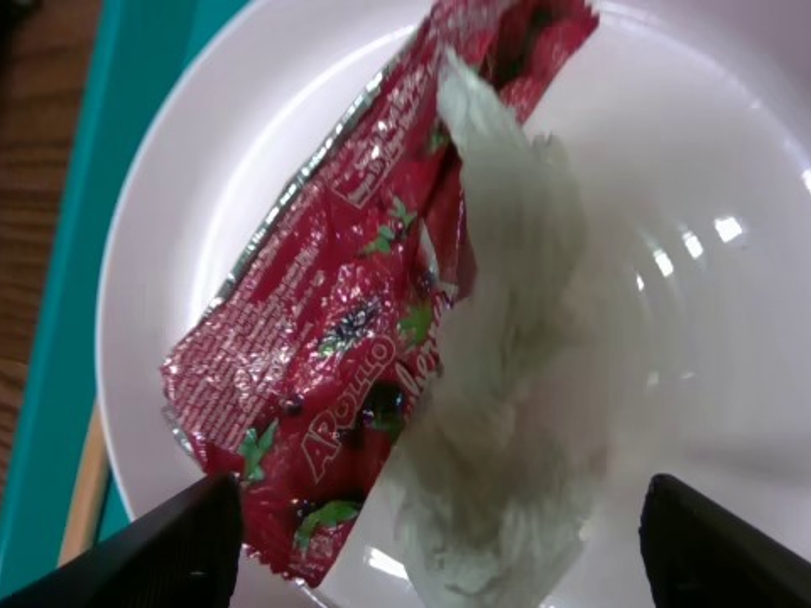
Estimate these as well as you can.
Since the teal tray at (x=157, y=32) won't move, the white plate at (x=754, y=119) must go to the left in the image to meet it.
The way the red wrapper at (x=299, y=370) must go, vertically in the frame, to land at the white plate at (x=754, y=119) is up.
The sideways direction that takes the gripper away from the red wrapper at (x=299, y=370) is right.
